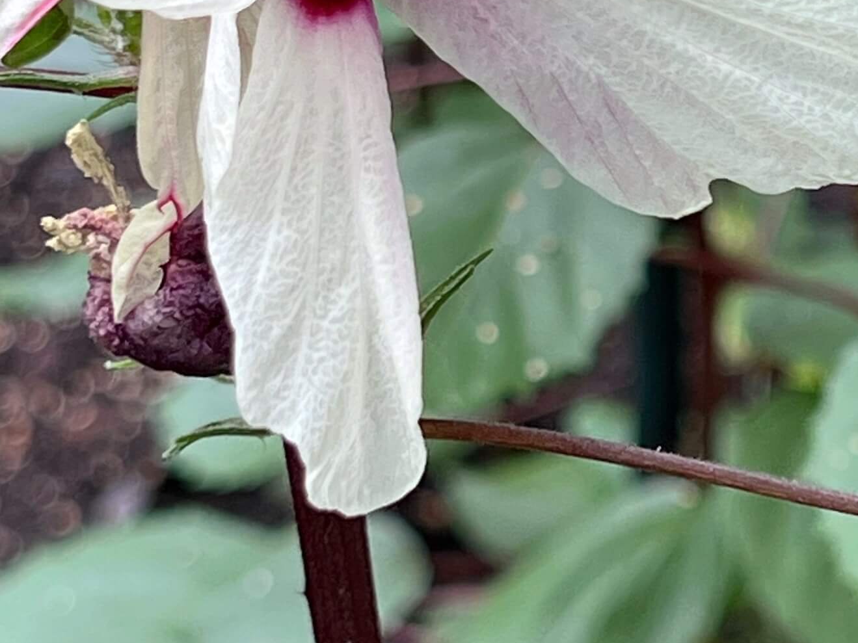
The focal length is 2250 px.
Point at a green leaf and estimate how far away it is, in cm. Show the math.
Pixel: (527, 262)
Endpoints: (475, 91), (540, 380)
Apparent span = √((540 − 475)² + (380 − 91)²) = 296 px
Actual span ≈ 5.3 cm
Distance = focal length × actual span / apparent span = 2250 × 5.3 / 296 = 40.3 cm
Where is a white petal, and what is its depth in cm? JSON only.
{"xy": [322, 260], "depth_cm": 19.9}
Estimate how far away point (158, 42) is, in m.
0.199
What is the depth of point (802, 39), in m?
0.201
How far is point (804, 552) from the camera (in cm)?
43.6
